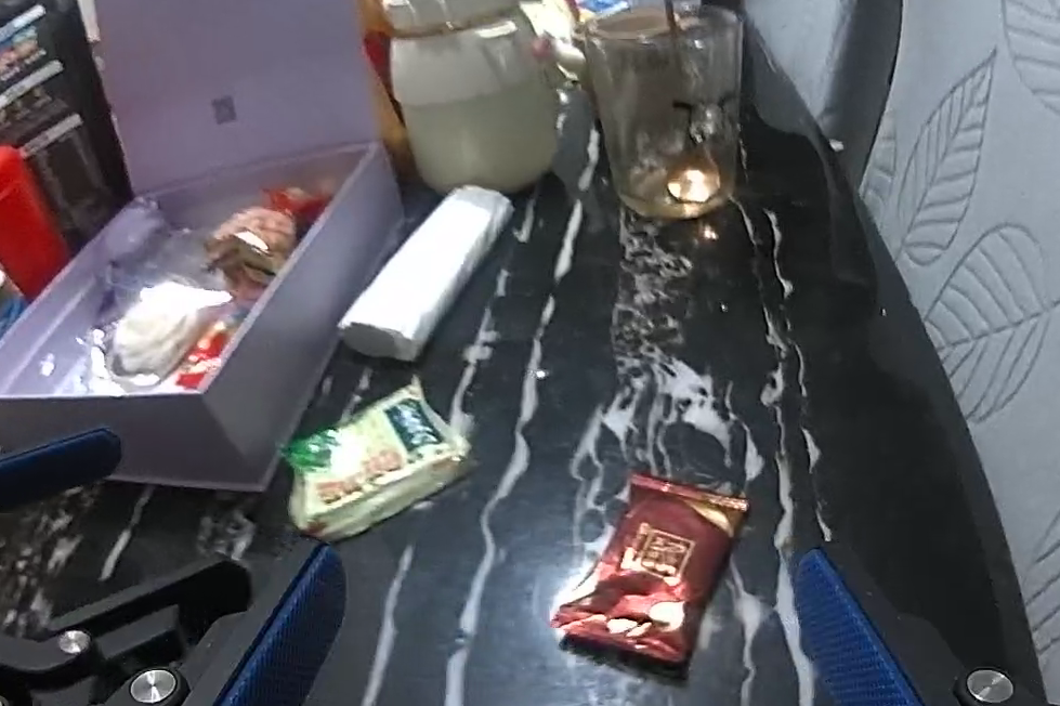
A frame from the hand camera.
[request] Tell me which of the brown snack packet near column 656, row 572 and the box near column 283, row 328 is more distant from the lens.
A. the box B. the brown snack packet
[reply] A
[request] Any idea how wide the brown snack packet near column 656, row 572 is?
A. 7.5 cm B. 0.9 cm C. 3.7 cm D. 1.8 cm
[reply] C
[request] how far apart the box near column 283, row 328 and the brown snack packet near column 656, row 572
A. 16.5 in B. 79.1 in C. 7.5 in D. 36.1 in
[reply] C
